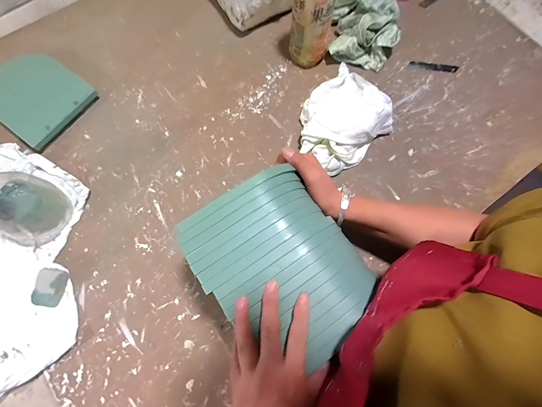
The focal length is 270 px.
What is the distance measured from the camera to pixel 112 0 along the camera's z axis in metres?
0.58

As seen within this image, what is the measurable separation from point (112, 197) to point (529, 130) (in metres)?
0.76

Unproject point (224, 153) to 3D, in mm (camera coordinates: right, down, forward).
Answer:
(-85, -91, 490)

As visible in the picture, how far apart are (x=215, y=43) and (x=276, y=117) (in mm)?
216

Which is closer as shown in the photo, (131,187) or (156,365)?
(156,365)

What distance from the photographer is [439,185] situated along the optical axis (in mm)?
465

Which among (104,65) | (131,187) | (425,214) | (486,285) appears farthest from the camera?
(104,65)

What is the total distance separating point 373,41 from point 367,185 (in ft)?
0.92

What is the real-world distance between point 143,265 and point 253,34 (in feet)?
1.68

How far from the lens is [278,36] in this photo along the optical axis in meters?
0.56

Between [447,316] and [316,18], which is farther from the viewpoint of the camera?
[316,18]

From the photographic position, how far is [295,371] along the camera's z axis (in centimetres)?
24.8

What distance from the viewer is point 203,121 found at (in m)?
0.51

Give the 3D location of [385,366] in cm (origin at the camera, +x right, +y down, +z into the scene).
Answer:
(8.4, 11.9, 19.6)

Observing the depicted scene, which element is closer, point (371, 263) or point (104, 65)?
point (371, 263)

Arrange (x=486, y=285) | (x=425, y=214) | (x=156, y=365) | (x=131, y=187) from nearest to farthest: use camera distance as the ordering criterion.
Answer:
(x=486, y=285)
(x=425, y=214)
(x=156, y=365)
(x=131, y=187)

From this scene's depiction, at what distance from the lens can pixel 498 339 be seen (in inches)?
6.93

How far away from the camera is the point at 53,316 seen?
0.41 metres

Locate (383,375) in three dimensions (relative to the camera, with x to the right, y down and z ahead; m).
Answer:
(0.082, 0.125, 0.194)

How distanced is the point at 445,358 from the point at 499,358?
3.0cm

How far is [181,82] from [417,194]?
492mm

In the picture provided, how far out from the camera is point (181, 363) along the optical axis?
401 mm

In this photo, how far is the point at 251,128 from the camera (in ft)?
1.65
